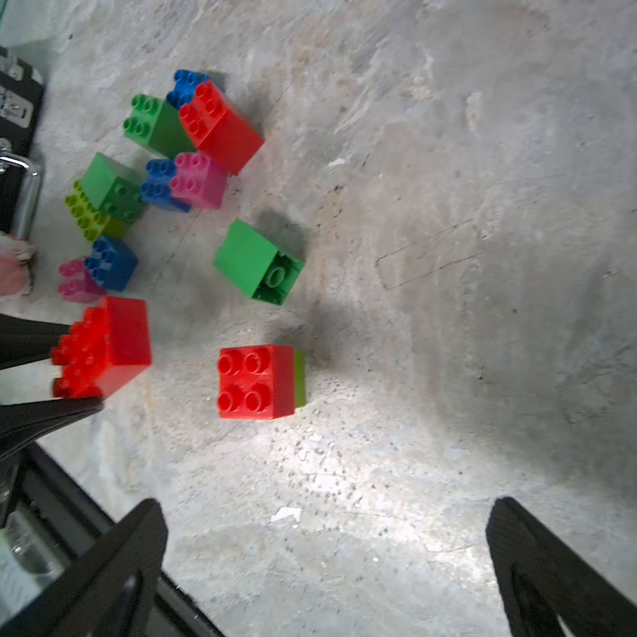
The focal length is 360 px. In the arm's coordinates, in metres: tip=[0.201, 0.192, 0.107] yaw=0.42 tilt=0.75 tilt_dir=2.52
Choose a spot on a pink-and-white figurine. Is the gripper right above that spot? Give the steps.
Pink-and-white figurine: at (7, 264)
Where the gripper would land: (406, 451)
Error right in the image: about -0.388 m
Error up in the image: about 0.137 m
Image right, in the arm's axes = (cos(yaw), sin(yaw)) = (cos(0.42), sin(0.42)) = (0.913, 0.408)
Image up, in the arm's axes = (-sin(yaw), cos(yaw)) = (-0.408, 0.913)
Move = error right * image right + error up * image up = -0.388 * (0.913, 0.408) + 0.137 * (-0.408, 0.913) = (-0.410, -0.033) m
Goal = tip + move = (0.201, 0.192) + (-0.410, -0.033) = (-0.209, 0.159) m
Length of the move = sqrt((-0.410)^2 + (-0.033)^2) = 0.411 m
Lined up (within 0.02 m)? 0.411 >= 0.02, so no
